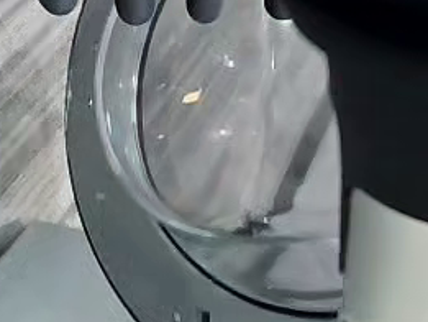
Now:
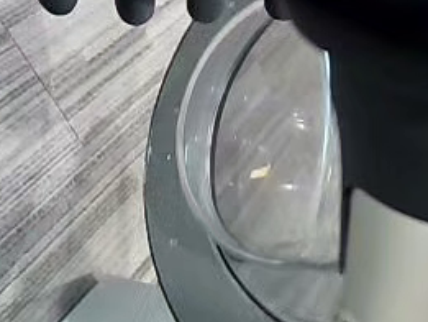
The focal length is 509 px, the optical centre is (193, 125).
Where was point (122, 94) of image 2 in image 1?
[37, 21]
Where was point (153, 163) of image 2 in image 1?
[73, 108]
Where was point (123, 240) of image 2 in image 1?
[51, 181]
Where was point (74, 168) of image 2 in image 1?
out of view
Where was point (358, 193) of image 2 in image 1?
on the gripper
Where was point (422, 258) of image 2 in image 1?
on the gripper
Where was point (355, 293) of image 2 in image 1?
on the gripper
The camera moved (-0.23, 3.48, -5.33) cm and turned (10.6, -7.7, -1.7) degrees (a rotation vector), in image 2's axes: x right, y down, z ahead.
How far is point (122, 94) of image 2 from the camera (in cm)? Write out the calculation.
Same point in image 1: (37, 21)
Lens distortion: small
With the camera's turn undone = (37, 21) rotated by (-10.6, 7.7, 1.7) degrees = (113, 115)
Parallax in y = 115 - 94 = 21 px
Pixels from centre = 115 - 125 = -10 px
Depth = (focal length * move down - pixels from centre * move ahead) / parallax = (509 * 3.48 - (-10) * (-5.33)) / 21 = (1771.32 - 53.3) / 21 = 1718.02 / 21 = 81.8 cm
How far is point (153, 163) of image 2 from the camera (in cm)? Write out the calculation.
Same point in image 1: (73, 108)
Lens distortion: small
With the camera's turn undone = (73, 108) rotated by (-10.6, 7.7, 1.7) degrees = (142, 200)
Parallax in y = 200 - 163 = 37 px
Pixels from centre = 200 - 125 = 75 px
Depth = (focal length * move down - pixels from centre * move ahead) / parallax = (509 * 3.48 - 75 * (-5.33)) / 37 = (1771.32 - (-399.75)) / 37 = 2171.07 / 37 = 58.7 cm
